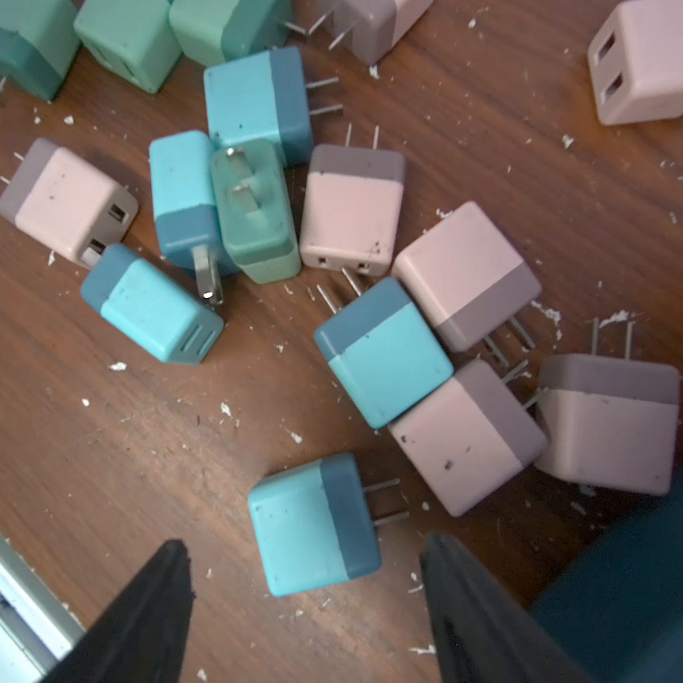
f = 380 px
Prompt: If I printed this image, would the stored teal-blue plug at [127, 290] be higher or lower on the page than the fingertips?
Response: higher

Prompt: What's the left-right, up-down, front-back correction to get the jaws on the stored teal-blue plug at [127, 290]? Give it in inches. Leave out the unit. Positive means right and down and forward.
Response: [-2.8, -1.4, 3.5]

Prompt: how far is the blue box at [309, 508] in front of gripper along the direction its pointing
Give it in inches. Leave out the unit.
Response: 2.0

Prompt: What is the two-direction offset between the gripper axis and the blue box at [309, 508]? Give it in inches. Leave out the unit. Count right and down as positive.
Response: [0.2, 1.6]

